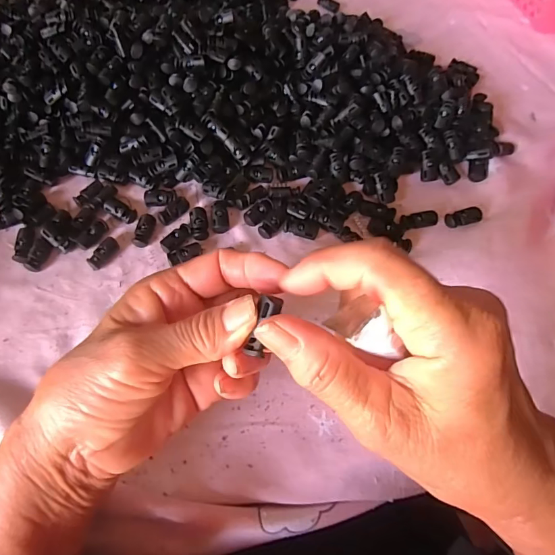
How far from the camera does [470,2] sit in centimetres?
49.1

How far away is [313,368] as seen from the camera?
0.173 metres

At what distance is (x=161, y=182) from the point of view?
1.127 ft

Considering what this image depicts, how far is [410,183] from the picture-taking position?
381mm

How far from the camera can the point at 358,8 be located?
1.569 ft

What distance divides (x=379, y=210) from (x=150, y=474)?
25.8 cm

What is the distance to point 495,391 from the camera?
168 mm

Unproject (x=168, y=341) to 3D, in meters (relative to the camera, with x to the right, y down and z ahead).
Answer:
(-0.049, 0.028, 0.182)

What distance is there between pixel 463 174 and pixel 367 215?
0.098 m

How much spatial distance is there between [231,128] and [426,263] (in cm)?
19.1

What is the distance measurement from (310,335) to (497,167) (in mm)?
302

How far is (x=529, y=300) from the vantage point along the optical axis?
341 mm

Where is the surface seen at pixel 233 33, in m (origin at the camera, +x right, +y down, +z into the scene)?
(-0.041, -0.226, 0.362)

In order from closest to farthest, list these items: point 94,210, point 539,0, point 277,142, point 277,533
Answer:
point 277,533
point 94,210
point 277,142
point 539,0

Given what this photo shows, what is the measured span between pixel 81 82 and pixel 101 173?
80mm

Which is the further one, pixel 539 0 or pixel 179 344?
pixel 539 0

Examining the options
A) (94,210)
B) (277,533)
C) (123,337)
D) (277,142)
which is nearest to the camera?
(123,337)

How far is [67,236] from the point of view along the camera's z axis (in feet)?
1.018

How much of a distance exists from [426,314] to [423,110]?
28.0 cm

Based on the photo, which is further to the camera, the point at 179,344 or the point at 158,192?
the point at 158,192

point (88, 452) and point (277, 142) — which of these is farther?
point (277, 142)

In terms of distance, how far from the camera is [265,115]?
0.364 meters

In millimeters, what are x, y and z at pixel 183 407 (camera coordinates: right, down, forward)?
(-51, 67, 222)
